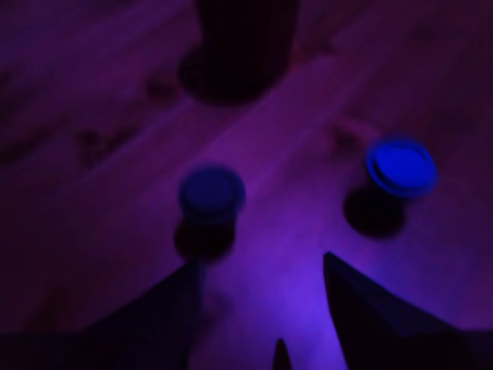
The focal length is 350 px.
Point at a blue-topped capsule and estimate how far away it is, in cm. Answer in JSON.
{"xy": [401, 165], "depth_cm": 19.3}
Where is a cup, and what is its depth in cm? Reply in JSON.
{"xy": [243, 46], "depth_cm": 24.6}
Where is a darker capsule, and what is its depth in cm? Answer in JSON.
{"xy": [212, 193], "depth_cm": 18.4}
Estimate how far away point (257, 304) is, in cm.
19.4
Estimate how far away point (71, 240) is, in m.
0.216
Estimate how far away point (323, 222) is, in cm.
22.0
